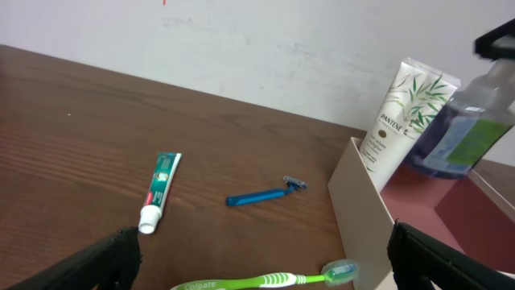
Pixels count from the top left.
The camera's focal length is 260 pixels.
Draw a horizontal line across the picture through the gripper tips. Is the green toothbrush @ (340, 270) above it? No.
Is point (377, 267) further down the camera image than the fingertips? Yes.
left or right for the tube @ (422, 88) Right.
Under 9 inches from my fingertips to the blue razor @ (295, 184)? No.
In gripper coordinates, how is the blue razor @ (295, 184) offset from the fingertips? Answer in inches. 2.1 inches to the right; 6.0 inches down; 10.1 inches forward.
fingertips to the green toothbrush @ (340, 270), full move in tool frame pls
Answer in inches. 3.4 inches to the right; 6.4 inches down; 4.5 inches forward.
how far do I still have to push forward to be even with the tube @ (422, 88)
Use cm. Around 20.8 centimetres.
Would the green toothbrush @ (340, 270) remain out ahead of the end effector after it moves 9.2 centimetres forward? Yes.
